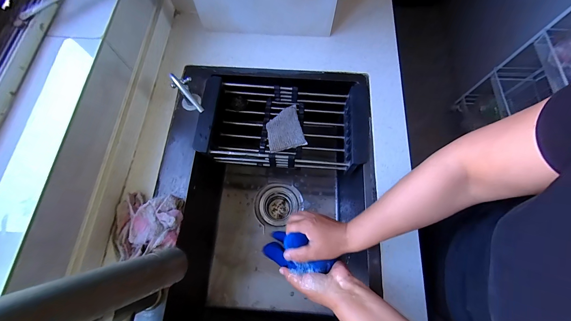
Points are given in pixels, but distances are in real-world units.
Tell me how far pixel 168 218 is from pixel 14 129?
27.6cm

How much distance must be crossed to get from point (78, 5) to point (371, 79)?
2.039ft

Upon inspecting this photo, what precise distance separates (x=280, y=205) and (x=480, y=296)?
513mm

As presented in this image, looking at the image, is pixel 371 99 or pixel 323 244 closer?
pixel 323 244

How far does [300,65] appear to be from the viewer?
601mm

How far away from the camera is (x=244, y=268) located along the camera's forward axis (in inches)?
24.79

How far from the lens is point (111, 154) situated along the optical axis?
0.472 metres

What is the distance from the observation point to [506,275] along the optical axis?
0.695 feet

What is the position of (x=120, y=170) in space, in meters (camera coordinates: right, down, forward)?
(-0.336, 0.021, 0.492)

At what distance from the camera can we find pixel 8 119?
38.9 cm

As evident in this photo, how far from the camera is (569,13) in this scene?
2.745 ft

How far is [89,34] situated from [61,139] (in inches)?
8.06

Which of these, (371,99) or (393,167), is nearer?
(393,167)

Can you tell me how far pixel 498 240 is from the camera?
23.7 centimetres

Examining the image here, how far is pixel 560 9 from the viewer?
124.3 centimetres

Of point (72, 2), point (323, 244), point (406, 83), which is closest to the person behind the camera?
point (323, 244)

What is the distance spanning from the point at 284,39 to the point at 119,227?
56.3 centimetres

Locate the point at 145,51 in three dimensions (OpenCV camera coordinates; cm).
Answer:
(-32.0, -24.9, 55.3)

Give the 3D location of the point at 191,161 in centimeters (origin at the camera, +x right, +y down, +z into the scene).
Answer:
(-19.9, 0.3, 50.9)

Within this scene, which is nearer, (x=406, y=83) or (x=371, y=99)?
(x=371, y=99)

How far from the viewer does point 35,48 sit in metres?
0.423

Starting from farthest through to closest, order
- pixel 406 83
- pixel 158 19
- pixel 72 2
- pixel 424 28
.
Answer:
pixel 406 83
pixel 424 28
pixel 158 19
pixel 72 2

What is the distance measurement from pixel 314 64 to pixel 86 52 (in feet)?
1.517
